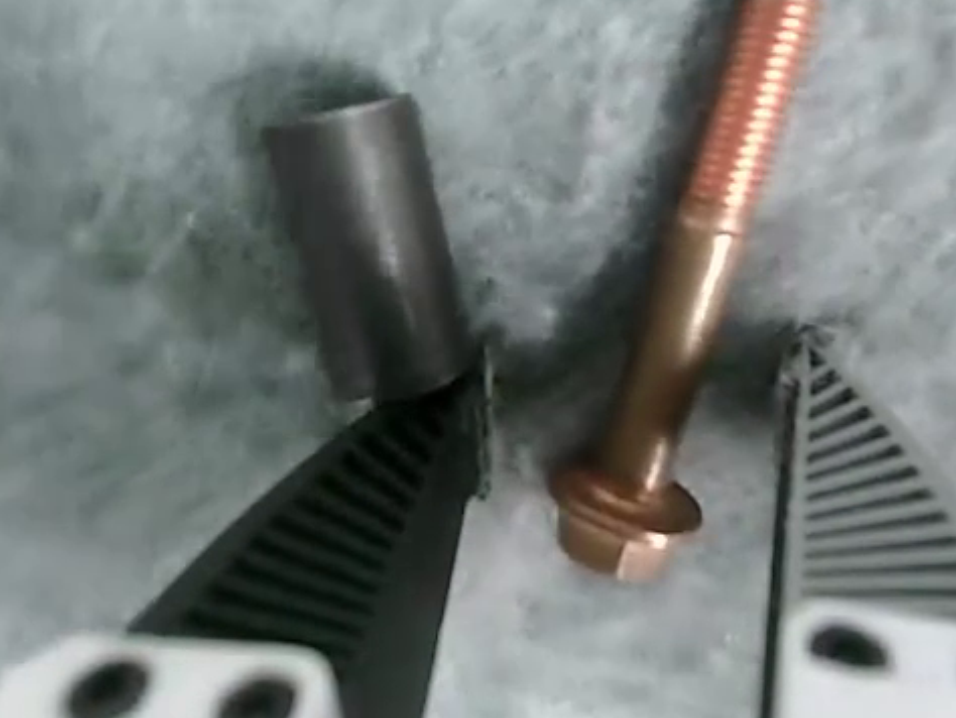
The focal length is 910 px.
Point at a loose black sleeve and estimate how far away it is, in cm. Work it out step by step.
Position in the image: (370, 247)
Edge pixels: (336, 110), (406, 396)
Apparent span = sqrt((406 - 336)**2 + (396 - 110)**2) = 294 px
Physical span ~ 3.5 cm
Depth = focal length * physical span / apparent span = 910 * 3.5 / 294 = 10.8 cm
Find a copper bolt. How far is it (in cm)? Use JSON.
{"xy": [702, 267], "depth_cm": 11.1}
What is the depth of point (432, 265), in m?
0.110
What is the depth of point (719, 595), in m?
0.131
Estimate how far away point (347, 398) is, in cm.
11.3
